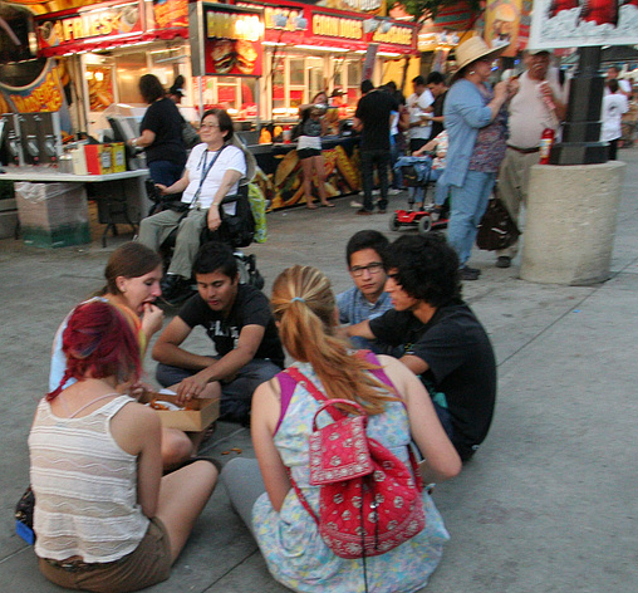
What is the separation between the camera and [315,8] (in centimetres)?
1613

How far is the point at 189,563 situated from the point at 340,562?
645 mm

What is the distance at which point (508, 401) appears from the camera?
12.1 feet

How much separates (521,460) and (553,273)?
3.06 metres

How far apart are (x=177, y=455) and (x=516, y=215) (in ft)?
15.5

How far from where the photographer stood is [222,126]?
5.20 m

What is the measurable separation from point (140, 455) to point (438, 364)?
1.21m

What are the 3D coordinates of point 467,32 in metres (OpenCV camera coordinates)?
(4.57, -8.14, 20.74)

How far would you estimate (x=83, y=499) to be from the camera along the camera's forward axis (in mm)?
2067

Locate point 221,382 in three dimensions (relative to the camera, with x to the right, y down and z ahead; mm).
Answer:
(-518, 457, 3562)

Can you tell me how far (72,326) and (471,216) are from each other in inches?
177

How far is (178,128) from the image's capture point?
7.18 m

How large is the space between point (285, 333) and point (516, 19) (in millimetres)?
18168

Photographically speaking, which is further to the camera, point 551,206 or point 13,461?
point 551,206

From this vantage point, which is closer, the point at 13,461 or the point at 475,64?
the point at 13,461

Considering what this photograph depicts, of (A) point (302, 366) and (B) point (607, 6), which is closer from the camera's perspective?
(A) point (302, 366)

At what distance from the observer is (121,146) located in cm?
765

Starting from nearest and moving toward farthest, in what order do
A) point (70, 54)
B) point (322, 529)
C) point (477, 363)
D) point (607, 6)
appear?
point (322, 529) → point (477, 363) → point (607, 6) → point (70, 54)

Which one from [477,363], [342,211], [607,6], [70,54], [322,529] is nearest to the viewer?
[322,529]

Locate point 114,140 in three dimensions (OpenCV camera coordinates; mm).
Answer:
(-2618, -2005, 8489)

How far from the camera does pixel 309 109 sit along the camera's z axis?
9.87 metres

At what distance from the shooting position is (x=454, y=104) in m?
5.73

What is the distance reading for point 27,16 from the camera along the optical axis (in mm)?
14465
